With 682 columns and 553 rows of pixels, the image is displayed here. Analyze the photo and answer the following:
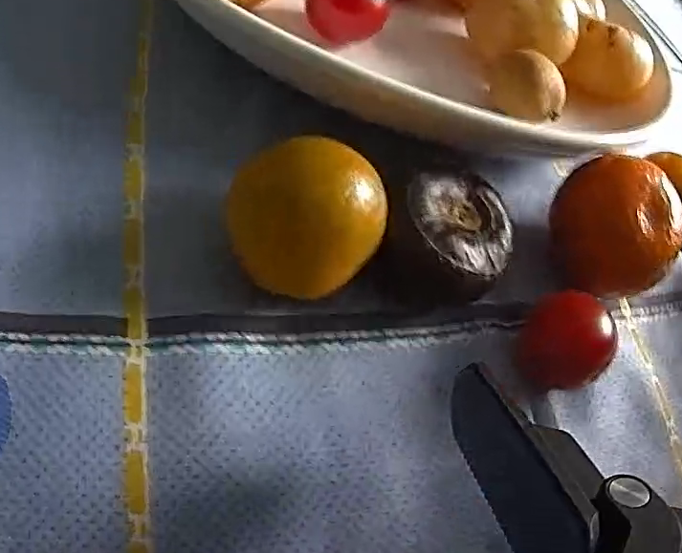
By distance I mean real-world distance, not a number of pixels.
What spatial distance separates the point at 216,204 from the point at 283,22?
0.279 ft

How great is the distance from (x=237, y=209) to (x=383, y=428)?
0.062 metres

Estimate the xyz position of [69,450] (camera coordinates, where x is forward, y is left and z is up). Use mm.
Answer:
(110, 55, -38)

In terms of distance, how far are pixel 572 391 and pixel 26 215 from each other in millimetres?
158

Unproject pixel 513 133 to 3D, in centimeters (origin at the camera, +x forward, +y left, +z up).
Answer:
(15.5, -4.9, 3.8)

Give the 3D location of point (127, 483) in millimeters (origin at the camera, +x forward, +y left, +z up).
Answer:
(111, 42, -44)

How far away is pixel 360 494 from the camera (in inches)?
4.98

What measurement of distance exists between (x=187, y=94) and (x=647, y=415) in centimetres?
18.0

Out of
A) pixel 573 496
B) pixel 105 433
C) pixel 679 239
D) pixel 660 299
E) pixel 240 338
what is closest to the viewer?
pixel 573 496

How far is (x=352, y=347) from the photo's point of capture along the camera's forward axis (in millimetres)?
147

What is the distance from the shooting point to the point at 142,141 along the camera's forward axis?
16.1 cm

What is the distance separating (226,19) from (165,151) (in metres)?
0.042

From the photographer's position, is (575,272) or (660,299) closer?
(575,272)

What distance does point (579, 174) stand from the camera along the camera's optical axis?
0.165 m

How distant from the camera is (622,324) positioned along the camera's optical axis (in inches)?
7.20

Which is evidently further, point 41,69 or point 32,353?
point 41,69

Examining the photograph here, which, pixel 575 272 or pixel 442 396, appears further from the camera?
pixel 575 272

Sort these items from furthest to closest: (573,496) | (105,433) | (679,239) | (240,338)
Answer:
1. (679,239)
2. (240,338)
3. (105,433)
4. (573,496)

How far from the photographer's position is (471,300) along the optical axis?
15.3 centimetres

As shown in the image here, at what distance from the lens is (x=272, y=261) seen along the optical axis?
131 mm

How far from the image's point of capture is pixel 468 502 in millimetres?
133

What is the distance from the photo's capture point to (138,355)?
0.418 ft

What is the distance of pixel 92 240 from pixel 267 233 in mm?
47
